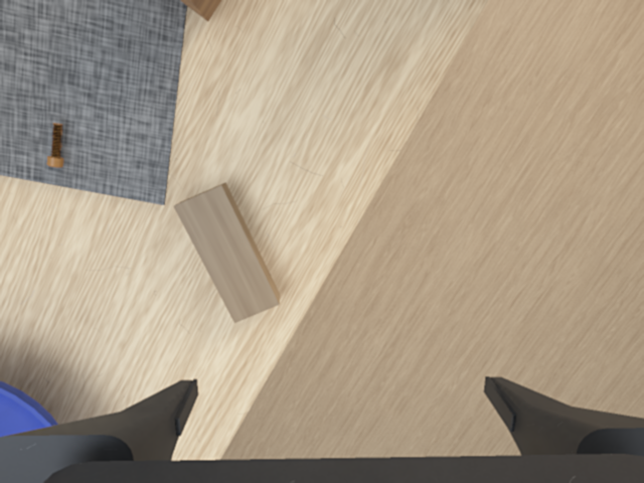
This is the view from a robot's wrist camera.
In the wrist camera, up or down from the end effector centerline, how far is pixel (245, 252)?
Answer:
Move 1.4 cm up.
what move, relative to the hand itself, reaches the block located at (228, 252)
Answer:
That's 5.8 cm to the left, 1.4 cm up and 11.1 cm forward.
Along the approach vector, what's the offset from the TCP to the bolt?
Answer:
Approx. 11.6 cm.
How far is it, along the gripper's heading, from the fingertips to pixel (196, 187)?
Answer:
It's 12.6 cm.
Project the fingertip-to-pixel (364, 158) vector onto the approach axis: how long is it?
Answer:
Close to 12.9 cm.
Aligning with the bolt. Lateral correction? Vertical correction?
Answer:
Translate 14.9 cm to the left and 7.3 cm up.
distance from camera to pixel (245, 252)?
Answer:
Its depth is about 24.2 cm.
